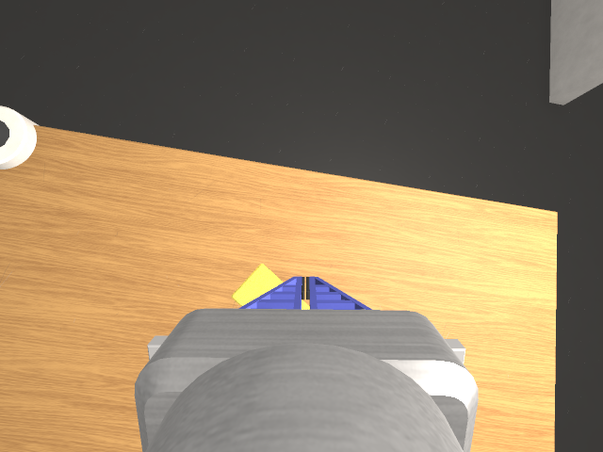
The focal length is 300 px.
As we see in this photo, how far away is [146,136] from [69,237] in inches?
35.48

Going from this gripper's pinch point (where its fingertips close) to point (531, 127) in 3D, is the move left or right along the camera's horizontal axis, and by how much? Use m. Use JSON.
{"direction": "right", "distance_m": 1.033}

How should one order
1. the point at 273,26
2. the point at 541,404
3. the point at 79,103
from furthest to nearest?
the point at 273,26 → the point at 79,103 → the point at 541,404

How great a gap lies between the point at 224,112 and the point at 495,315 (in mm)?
1162

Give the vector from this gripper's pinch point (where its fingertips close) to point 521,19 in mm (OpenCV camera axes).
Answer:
(1044, -1012, 1276)

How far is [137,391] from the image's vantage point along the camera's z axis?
63mm

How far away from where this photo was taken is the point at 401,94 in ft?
4.337

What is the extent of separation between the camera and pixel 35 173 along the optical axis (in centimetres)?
44.1

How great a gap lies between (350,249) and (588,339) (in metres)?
1.410

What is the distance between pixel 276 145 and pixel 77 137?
0.844 meters

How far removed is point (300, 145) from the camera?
1.249m

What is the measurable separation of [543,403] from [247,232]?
0.518m

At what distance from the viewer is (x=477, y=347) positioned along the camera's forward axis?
1.507ft

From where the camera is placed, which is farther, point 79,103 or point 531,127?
point 531,127

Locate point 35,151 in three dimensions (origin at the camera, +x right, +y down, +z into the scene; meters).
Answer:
(-0.394, -0.111, 0.446)

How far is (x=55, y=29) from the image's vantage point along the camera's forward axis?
123.1cm

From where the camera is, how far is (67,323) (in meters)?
0.417

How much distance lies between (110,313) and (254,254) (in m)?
0.215

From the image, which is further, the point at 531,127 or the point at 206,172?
the point at 531,127

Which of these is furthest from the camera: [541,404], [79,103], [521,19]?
[521,19]

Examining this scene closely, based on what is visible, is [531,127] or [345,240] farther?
[531,127]

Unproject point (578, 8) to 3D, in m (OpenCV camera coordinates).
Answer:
(1.194, -0.935, 1.296)

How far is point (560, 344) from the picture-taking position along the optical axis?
4.009 feet

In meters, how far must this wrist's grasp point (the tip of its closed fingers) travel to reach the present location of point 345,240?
0.318

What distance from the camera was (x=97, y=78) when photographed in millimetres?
1217

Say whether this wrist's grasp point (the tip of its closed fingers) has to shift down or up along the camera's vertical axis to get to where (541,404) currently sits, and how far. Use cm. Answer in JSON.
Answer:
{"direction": "down", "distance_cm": 24.2}

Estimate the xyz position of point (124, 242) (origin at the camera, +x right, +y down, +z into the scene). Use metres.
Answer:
(-0.257, 0.024, 0.438)
